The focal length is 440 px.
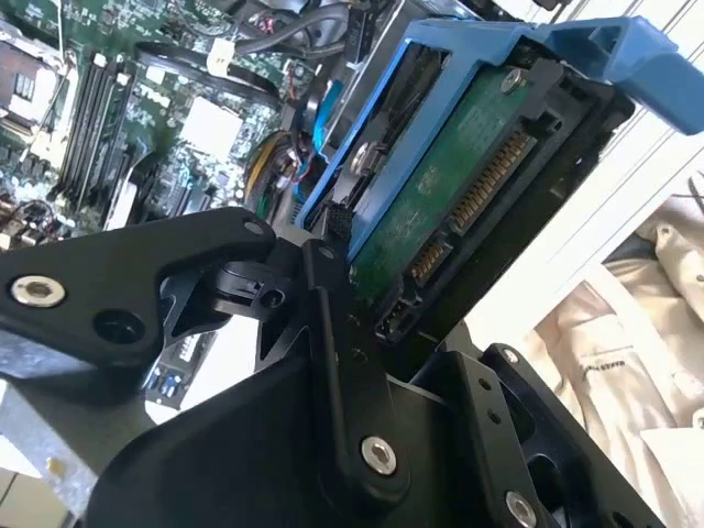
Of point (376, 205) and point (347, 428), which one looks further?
point (376, 205)

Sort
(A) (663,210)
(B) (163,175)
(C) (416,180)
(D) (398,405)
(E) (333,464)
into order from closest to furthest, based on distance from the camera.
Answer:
1. (E) (333,464)
2. (D) (398,405)
3. (C) (416,180)
4. (B) (163,175)
5. (A) (663,210)

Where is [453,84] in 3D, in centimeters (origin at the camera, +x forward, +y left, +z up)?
(11.6, -2.8, 4.8)

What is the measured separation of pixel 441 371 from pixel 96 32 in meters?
0.409

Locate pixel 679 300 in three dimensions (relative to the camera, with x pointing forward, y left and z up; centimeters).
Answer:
(62.1, -47.4, -5.5)

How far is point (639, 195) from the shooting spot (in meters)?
0.463

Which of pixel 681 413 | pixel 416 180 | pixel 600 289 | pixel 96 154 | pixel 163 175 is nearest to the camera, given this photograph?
pixel 416 180

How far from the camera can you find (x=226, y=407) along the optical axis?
67 mm

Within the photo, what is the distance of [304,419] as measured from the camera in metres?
0.071

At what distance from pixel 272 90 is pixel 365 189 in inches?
6.56

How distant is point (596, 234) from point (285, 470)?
517 mm

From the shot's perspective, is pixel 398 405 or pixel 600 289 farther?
pixel 600 289

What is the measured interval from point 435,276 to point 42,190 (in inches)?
18.03

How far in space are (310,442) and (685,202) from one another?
0.874m

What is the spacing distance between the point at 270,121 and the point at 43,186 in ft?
0.766

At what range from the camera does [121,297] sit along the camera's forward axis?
6.9 cm

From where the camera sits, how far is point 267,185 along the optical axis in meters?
0.380

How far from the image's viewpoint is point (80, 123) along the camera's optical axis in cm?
38.7

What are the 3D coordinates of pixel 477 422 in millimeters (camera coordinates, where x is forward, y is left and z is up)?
(81, -24, -30)

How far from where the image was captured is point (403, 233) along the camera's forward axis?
11.5 cm

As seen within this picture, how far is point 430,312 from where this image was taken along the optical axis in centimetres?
10.7

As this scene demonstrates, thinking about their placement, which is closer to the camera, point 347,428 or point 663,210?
point 347,428

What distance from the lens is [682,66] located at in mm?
76
